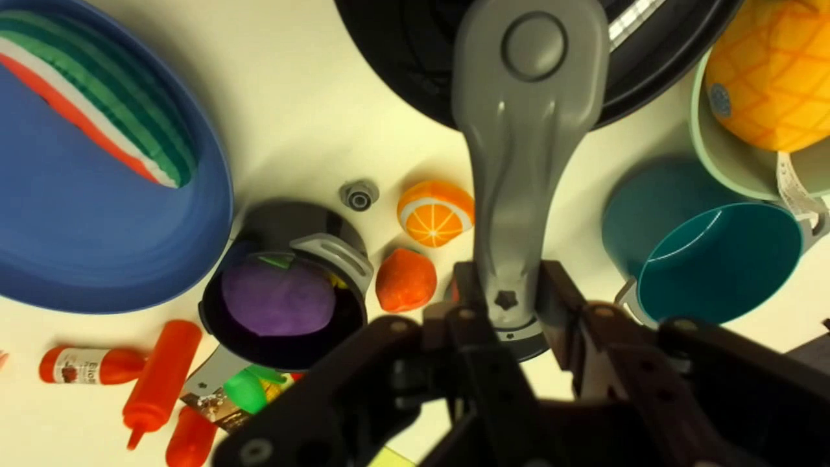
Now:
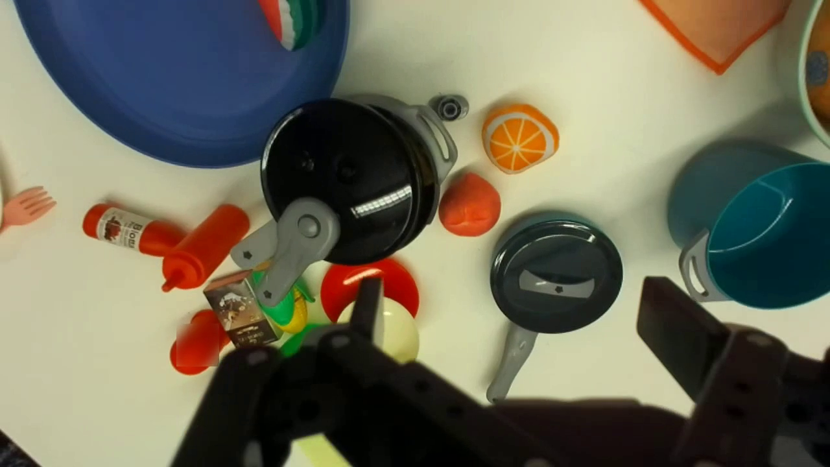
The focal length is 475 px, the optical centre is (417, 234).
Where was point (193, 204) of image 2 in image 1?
[141, 327]
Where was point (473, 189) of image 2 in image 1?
[403, 272]
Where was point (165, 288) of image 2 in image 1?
[130, 446]
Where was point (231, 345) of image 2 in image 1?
[221, 432]
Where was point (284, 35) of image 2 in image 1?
[164, 183]
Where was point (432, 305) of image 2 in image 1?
hidden
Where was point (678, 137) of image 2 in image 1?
[598, 167]
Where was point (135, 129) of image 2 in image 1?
[53, 288]
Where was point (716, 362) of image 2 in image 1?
on the gripper
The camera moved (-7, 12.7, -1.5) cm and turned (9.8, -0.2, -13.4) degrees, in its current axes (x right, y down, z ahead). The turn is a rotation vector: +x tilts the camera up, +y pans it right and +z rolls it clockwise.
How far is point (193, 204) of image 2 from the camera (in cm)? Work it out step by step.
Match in image 1: (141, 327)
Lens distortion: small
Corrected for the turn = (141, 327) rotated by (-9.8, 0.2, 13.4) degrees = (109, 344)
Disparity in y = 344 - 204 = 140 px
Pixels from centre = 344 - 234 = 110 px
Depth = (focal length * move down - pixels from centre * move ahead) / disparity = (475 * 12.7 - 110 * (-1.5)) / 140 = (6032.5 - (-165)) / 140 = 6197.5 / 140 = 44.3 cm
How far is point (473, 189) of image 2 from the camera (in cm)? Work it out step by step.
Match in image 1: (403, 272)
Lens distortion: small
Corrected for the turn = (403, 272) rotated by (-9.8, 0.2, 13.4) degrees = (386, 351)
Disparity in y = 351 - 189 = 162 px
Pixels from centre = 351 - 234 = 117 px
Depth = (focal length * move down - pixels from centre * move ahead) / disparity = (475 * 12.7 - 117 * (-1.5)) / 162 = (6032.5 - (-175.5)) / 162 = 6208 / 162 = 38.3 cm
